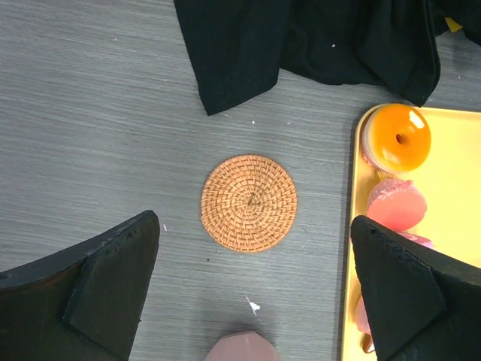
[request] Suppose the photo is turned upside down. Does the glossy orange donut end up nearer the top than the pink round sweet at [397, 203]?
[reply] No.
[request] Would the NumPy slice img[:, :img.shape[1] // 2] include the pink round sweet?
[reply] No.
